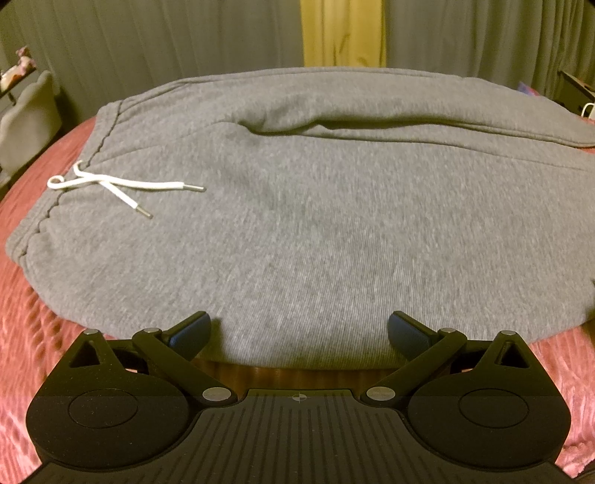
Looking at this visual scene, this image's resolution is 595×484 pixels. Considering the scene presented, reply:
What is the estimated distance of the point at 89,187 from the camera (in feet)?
0.764

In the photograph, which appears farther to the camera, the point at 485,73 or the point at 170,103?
the point at 485,73

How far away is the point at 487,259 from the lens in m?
0.169

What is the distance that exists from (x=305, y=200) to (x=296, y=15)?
98.6cm

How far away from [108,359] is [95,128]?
1.403ft

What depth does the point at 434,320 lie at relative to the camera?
0.148m

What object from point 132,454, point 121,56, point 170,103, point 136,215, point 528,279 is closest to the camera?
point 132,454

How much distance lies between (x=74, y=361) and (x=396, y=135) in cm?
29.8

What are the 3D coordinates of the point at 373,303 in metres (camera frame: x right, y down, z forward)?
(0.046, 0.032, 0.159)

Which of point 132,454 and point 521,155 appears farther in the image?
point 521,155

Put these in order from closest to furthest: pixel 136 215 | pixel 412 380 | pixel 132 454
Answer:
pixel 132 454, pixel 412 380, pixel 136 215

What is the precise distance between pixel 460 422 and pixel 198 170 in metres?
0.255

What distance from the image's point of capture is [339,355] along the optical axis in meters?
0.144

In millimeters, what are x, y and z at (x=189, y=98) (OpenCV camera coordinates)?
(-159, -227, 353)

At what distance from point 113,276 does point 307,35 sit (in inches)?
42.75

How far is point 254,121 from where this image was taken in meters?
0.249

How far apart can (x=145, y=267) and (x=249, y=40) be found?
99.8 centimetres

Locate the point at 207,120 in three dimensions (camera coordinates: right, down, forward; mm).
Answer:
(-90, -132, 252)

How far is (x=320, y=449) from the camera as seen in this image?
0.044 metres

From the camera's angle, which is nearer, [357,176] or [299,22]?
[357,176]

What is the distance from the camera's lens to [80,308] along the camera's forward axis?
166 millimetres

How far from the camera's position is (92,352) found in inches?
2.87

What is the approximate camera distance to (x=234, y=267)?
18.2 centimetres
